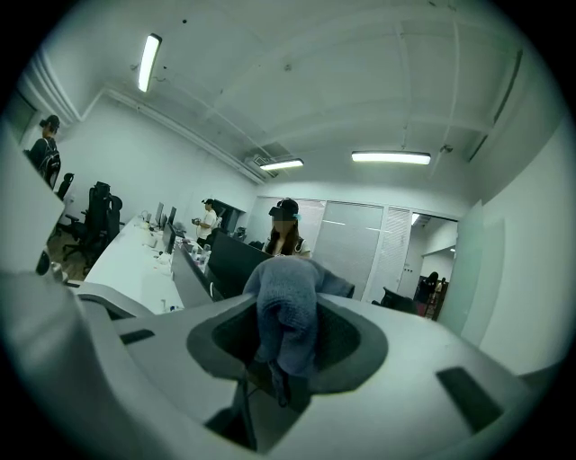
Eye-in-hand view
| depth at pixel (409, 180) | 1.94 metres |
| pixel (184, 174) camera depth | 2.67 metres |
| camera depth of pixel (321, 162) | 3.12 metres |
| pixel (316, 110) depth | 1.95 metres |
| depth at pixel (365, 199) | 2.35 metres |
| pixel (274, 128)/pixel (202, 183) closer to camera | pixel (274, 128) |
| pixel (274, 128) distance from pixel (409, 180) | 2.96 metres |
